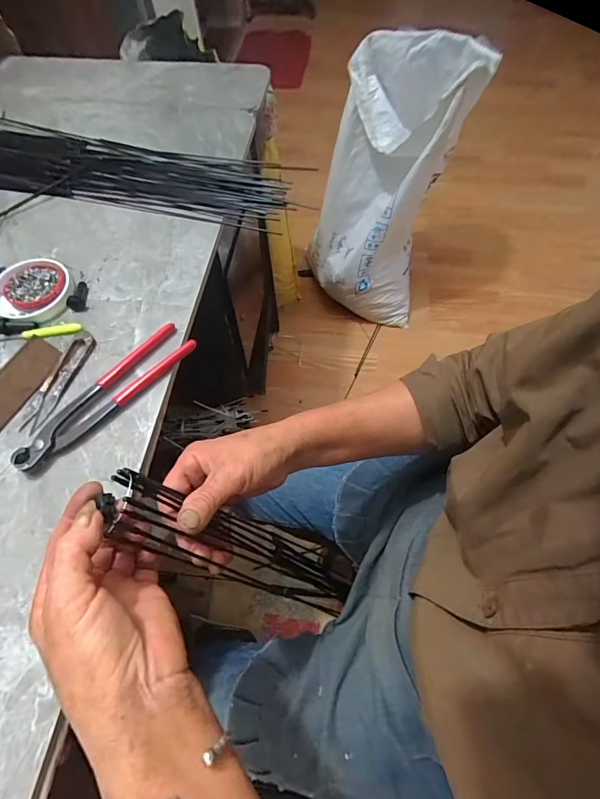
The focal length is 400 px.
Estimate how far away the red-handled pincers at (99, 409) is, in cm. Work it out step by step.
Edge pixels: (24, 472), (189, 339)
Real size parallel to the image plane ~ 20.9 cm
Size in pixels = sqrt((189 - 24)**2 + (472 - 339)**2) = 212 px
Depth = focal length * real size / size in pixels = 400 * 20.9 / 212 = 39.4 cm
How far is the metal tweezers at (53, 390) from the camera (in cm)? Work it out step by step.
Edge pixels: (87, 332), (22, 432)
Real size parallel to the image plane ~ 12.2 cm
Size in pixels = sqrt((87 - 22)**2 + (432 - 332)**2) = 119 px
Depth = focal length * real size / size in pixels = 400 * 12.2 / 119 = 41.0 cm
